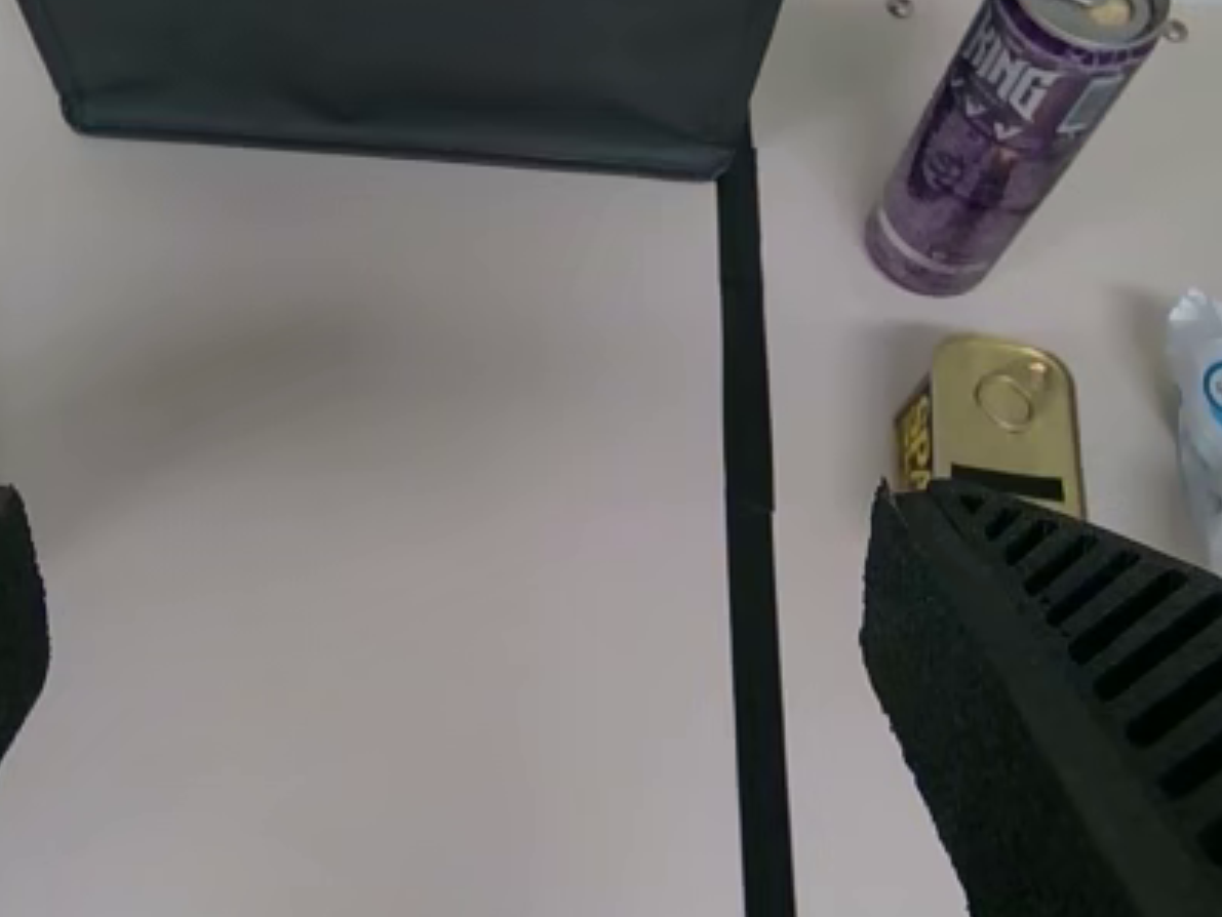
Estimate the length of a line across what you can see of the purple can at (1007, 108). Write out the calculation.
Physical size ≈ 5.4 cm
Opposite edges: (950, 68), (1073, 156)
Size in pixels = √((1073 − 950)² + (156 − 68)²) = 151 px
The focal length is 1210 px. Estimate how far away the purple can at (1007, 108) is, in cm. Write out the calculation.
Distance = focal length × physical size ÷ size in pixels = 1210 × 5.4 ÷ 151 = 43.3 cm
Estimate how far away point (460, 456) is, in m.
0.47
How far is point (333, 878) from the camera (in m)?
0.40
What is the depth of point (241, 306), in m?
0.49
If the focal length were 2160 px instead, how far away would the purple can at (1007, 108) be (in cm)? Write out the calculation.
Distance = focal length × physical size ÷ size in pixels = 2160 × 5.4 ÷ 151 = 77.2 cm
